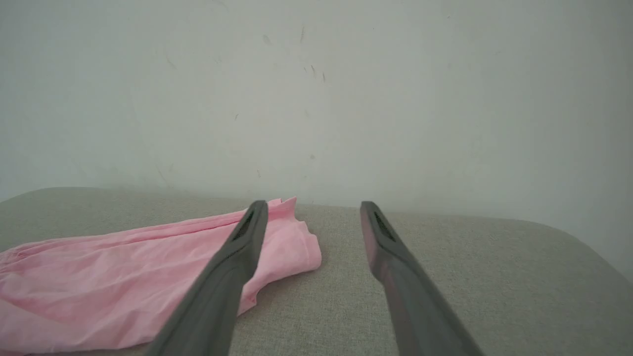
Q: Tell me the distance from the viewpoint to point (122, 171). A rough figure will do.
A: Point (122, 171) sits about 63 cm away.
Q: How much distance separates the camera from point (348, 51)? A rough figure will do.
A: Depth: 40 cm.
Q: How much distance separates the camera from point (502, 282)? A rough figure will do.
A: Estimated at 26 cm.
Q: distance from point (502, 282) to point (122, 171)? A rough figure will do.
A: It comes to 81 cm.
Q: Checking: how far is point (482, 263) from point (348, 51)? A rough figure will do.
A: Best guess: 36 cm.
Q: Along the viewing direction, how far away is point (411, 109)? A rough figure will do.
A: Depth: 42 cm.
Q: Point (329, 93) — depth? A rough figure will do.
A: I'd say 44 cm.
